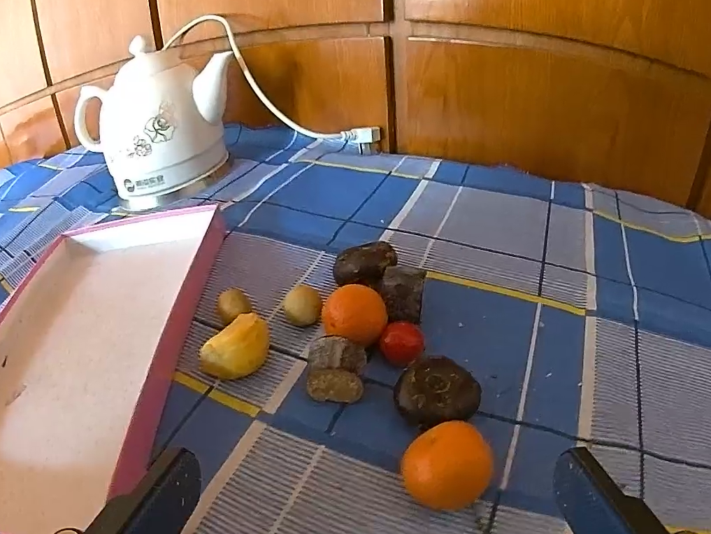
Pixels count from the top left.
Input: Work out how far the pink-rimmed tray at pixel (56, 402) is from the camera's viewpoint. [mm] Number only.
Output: 233
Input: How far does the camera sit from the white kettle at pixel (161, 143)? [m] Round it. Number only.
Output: 0.40
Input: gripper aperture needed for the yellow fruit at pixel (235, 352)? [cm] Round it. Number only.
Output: 3
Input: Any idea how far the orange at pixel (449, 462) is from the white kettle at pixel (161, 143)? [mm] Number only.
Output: 428
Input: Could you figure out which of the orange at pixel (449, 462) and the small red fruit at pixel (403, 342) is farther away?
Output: small red fruit
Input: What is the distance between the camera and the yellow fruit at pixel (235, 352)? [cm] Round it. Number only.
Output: 24
